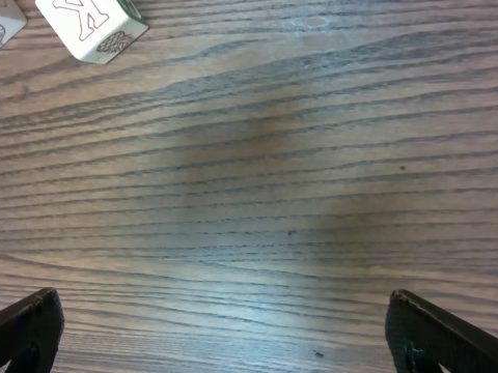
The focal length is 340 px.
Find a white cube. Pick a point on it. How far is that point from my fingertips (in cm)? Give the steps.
Where the fingertips would meet: pixel (221, 308), depth: about 9.5 cm
White cube: pixel (99, 25), depth: about 14.0 cm
Forward = object depth - fingertip depth = 14.0 - 9.5 = 4.5 cm
Right of the fingertips: about -5.1 cm
Down from the fingertips: about -10.2 cm
Straight-line distance = sqrt(forward^2 + right^2 + down^2) = sqrt(4.5^2 + (-5.1)^2 + (-10.2)^2) = 12.3 cm
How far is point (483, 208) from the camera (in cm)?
16.8
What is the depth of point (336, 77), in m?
0.160
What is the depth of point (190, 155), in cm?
18.1
